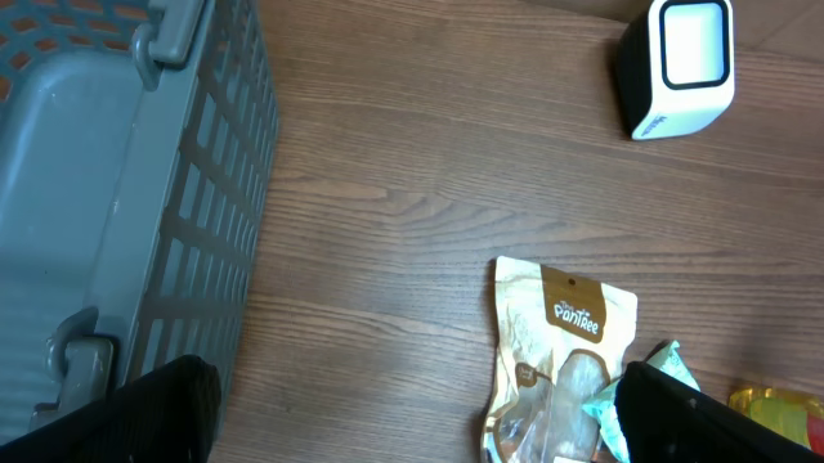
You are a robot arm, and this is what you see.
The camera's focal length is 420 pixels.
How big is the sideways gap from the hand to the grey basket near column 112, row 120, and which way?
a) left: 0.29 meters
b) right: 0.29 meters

a

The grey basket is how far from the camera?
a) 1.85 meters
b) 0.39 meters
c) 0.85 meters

b

